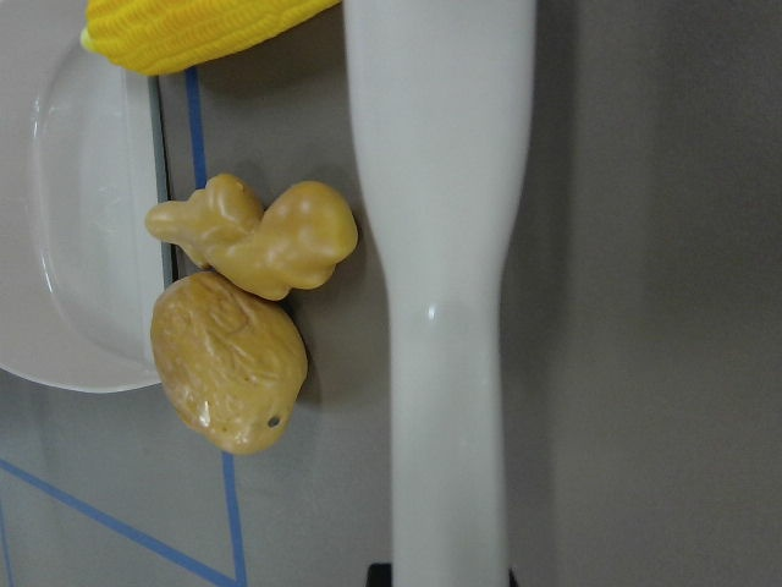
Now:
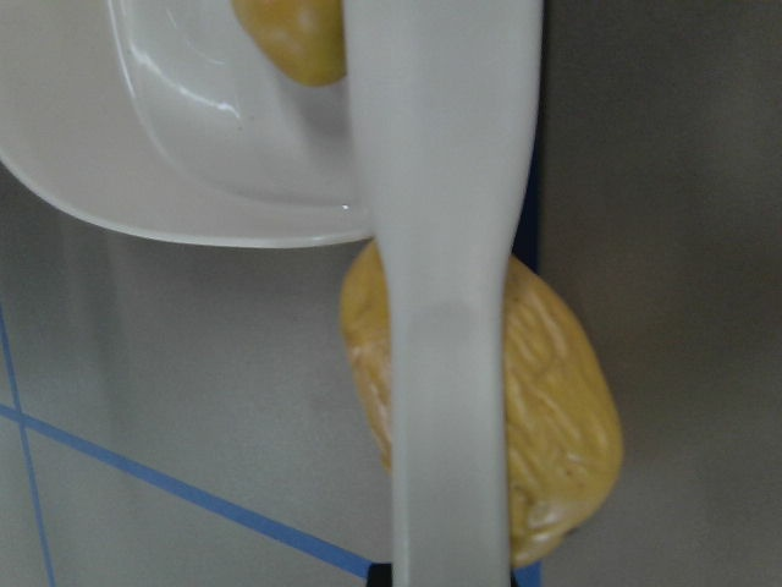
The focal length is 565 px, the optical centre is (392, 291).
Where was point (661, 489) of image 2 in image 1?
[277, 497]
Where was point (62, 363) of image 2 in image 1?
[16, 419]
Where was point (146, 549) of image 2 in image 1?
[66, 553]
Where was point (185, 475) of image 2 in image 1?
[85, 497]
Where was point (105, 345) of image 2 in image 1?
[40, 407]
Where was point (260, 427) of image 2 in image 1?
[120, 464]
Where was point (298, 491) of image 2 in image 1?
[140, 506]
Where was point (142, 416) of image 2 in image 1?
[61, 457]
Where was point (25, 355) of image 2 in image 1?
out of view
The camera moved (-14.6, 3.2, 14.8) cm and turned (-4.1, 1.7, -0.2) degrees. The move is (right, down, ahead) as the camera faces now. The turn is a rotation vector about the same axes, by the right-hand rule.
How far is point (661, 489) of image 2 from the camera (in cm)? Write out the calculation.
In image 1: (277, 497)
Lens distortion: small
Corrected for the turn = (277, 497) rotated by (4.1, -1.7, 0.2) degrees = (262, 453)
Parallax in x = 262 - 661 = -399 px
Pixels from centre = 262 - 392 = -130 px
Depth = (focal length · move right - pixels from centre · move ahead) / parallax = (565 · (-14.6) - (-130) · 14.8) / (-399) = (-8249 - (-1924)) / (-399) = -6325 / (-399) = 15.9 cm
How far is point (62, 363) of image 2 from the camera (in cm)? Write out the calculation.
In image 1: (16, 419)
Lens distortion: small
Corrected for the turn = (16, 419) rotated by (4.1, -1.7, 0.2) degrees = (-4, 378)
Parallax in x = -4 - 62 = -66 px
Pixels from centre = -4 - 392 = -396 px
Depth = (focal length · move right - pixels from centre · move ahead) / parallax = (565 · (-14.6) - (-396) · 14.8) / (-66) = (-8249 - (-5860.8)) / (-66) = -2388.2 / (-66) = 36.2 cm
